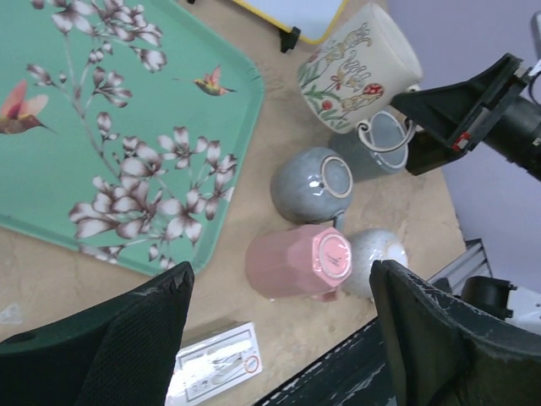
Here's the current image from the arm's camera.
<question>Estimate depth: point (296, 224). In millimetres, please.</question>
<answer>It's roughly 497 millimetres from the lens.</answer>
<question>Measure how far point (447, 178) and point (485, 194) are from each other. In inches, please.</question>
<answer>Roughly 3.7 inches in a straight line.</answer>
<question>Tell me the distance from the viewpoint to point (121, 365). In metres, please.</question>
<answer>Close to 0.095 metres.</answer>
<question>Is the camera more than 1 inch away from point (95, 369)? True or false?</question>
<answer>true</answer>
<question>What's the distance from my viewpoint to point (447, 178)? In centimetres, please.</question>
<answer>Around 81.8 centimetres.</answer>
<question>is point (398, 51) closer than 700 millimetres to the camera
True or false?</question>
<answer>true</answer>
